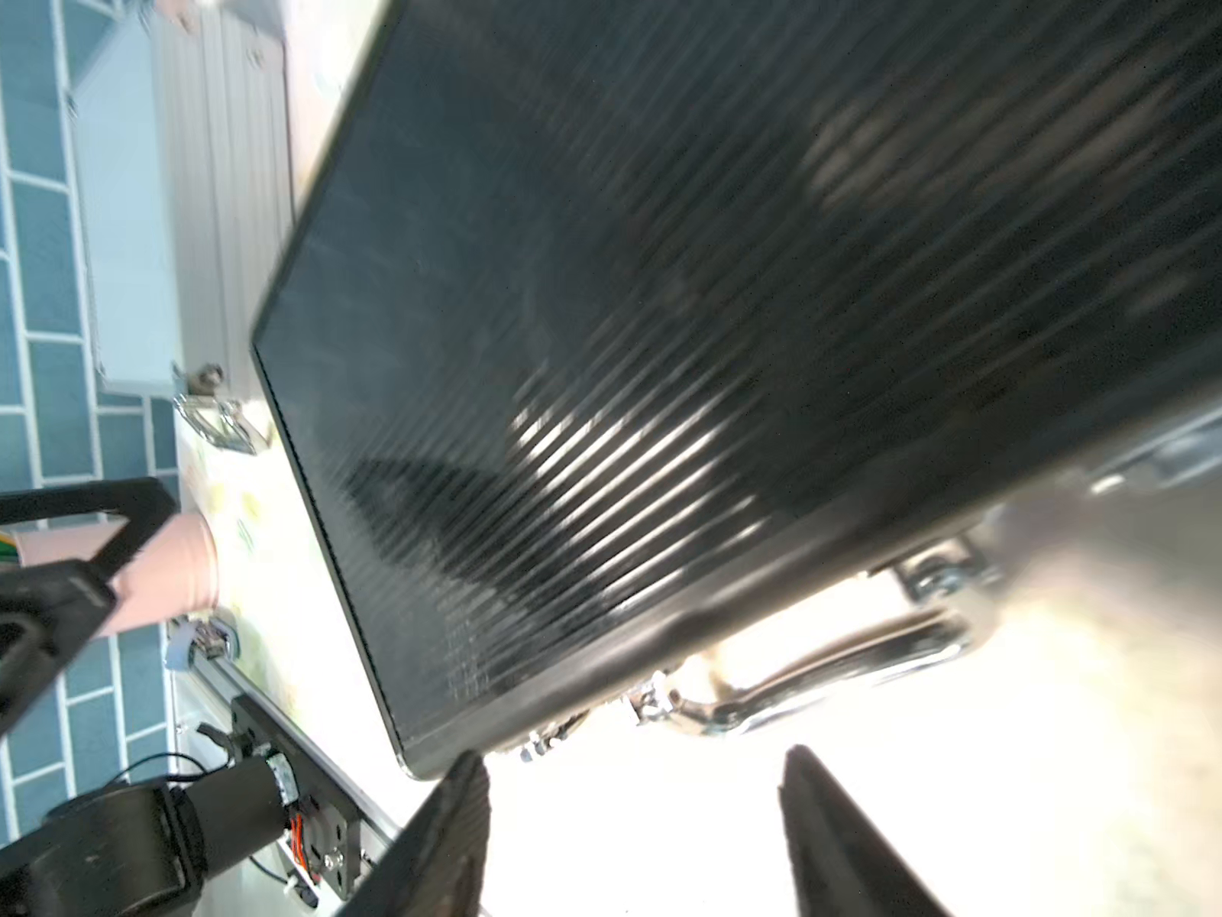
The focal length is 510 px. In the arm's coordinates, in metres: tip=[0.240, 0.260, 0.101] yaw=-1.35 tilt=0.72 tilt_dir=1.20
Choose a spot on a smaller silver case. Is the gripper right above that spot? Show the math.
Smaller silver case: at (200, 200)
Spot straight below the gripper: (792, 614)
Offset right in the image: about -0.315 m
Offset up in the image: about 0.172 m
Image right, in the arm's axes = (cos(yaw), sin(yaw)) = (cos(-1.35), sin(-1.35)) = (0.219, -0.976)
Image up, in the arm's axes = (-sin(yaw), cos(yaw)) = (0.976, 0.219)
Move = offset right * image right + offset up * image up = -0.315 * (0.219, -0.976) + 0.172 * (0.976, 0.219) = (0.099, 0.345) m
New position = tip + move = (0.240, 0.260) + (0.099, 0.345) = (0.339, 0.605) m
Length of the move = sqrt(0.099^2 + 0.345^2) = 0.359 m
Lined up (within 0.02 m)? 0.359 >= 0.02, so no
